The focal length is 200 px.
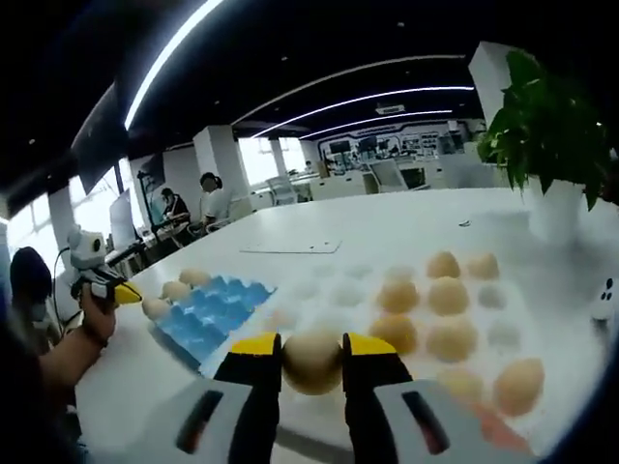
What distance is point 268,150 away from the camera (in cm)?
559.4

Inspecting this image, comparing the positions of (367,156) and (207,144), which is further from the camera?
(367,156)

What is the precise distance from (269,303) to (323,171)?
291.2 centimetres

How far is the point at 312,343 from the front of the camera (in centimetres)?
9.6

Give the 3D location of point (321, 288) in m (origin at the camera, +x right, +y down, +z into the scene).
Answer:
(0.011, 0.057, 0.239)

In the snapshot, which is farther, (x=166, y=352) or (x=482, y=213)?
(x=482, y=213)

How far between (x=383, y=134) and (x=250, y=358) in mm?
6773

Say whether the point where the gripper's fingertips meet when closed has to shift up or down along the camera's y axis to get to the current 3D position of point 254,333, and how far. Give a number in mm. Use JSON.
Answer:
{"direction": "down", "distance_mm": 37}

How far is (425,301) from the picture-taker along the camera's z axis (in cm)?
16.5

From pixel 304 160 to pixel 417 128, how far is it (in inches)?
147.97

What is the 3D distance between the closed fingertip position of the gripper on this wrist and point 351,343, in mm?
35

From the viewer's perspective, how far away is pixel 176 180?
383.1 centimetres

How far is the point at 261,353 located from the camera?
0.084 meters

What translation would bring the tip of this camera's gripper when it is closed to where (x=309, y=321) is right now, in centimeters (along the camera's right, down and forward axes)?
(-1.5, 2.3, 6.0)

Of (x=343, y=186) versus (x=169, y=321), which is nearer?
(x=169, y=321)

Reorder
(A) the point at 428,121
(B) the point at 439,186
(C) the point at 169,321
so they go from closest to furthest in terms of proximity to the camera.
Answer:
(C) the point at 169,321 → (B) the point at 439,186 → (A) the point at 428,121

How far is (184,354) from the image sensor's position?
19.5cm

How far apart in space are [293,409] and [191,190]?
16.807 feet

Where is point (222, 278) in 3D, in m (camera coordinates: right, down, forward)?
(-0.154, 0.066, 0.324)

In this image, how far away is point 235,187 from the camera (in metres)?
4.229

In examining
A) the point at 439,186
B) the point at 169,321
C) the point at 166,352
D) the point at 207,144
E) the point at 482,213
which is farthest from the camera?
the point at 207,144

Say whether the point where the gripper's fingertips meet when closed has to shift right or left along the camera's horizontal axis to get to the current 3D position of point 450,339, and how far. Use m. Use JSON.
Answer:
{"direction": "right", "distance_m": 0.087}

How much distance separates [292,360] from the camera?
3.67 inches

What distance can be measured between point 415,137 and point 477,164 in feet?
16.207

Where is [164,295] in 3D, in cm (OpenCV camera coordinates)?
(-26.6, 9.9, 28.8)

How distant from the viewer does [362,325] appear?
0.164 meters

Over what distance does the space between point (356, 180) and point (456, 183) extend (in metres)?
1.336
